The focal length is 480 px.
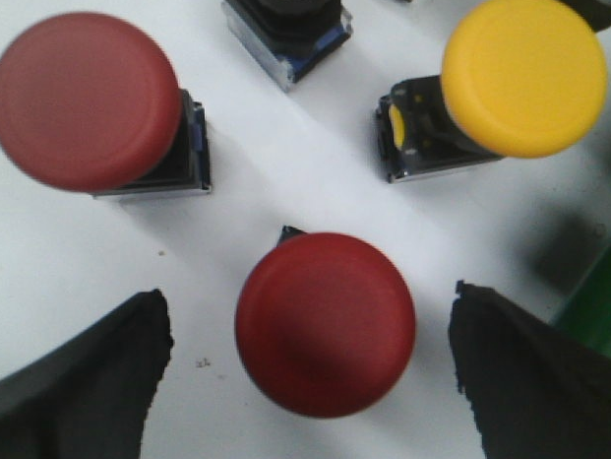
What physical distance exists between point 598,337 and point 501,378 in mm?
38

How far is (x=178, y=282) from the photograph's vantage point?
0.174 m

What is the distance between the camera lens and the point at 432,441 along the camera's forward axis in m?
0.180

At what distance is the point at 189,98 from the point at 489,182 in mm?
115

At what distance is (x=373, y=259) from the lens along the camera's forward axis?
10.5cm

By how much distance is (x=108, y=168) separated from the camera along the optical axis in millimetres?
100

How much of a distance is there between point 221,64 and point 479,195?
0.358 feet

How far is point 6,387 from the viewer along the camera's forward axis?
0.237ft

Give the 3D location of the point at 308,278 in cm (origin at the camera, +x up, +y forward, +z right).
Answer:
(-1.0, 10.3, 0.1)

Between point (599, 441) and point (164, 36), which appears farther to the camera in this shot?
point (164, 36)

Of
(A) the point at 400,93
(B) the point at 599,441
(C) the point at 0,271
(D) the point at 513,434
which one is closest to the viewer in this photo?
(B) the point at 599,441

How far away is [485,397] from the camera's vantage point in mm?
101

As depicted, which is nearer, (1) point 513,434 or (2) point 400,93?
(1) point 513,434

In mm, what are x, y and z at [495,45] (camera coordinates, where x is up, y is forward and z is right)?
(41, 108, 43)

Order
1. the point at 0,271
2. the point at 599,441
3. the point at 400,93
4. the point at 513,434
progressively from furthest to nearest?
the point at 0,271, the point at 400,93, the point at 513,434, the point at 599,441

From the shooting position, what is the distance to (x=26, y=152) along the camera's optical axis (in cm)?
9.8

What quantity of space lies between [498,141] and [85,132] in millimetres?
89

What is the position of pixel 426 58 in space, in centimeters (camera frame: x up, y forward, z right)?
(6.6, 18.6, 4.7)

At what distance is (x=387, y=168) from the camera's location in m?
0.180

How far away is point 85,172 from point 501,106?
0.295 ft

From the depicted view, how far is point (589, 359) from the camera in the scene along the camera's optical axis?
80mm

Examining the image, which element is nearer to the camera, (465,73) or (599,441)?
(599,441)

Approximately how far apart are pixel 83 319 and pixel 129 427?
0.088 m
